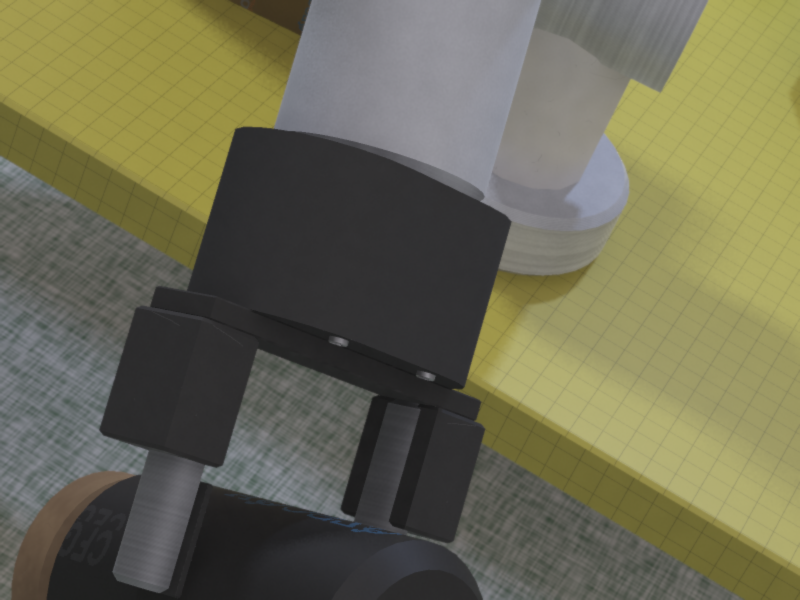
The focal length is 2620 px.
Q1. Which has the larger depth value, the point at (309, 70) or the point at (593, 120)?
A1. the point at (593, 120)

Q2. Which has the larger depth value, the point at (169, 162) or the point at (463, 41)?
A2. the point at (169, 162)

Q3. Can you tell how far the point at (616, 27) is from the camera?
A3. about 111.9 cm

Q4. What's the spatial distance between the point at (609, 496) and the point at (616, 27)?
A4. about 20.1 cm

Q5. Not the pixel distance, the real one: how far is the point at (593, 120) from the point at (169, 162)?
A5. about 19.0 cm

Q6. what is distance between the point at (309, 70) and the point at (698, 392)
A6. about 54.1 cm

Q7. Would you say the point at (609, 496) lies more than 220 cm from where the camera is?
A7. no

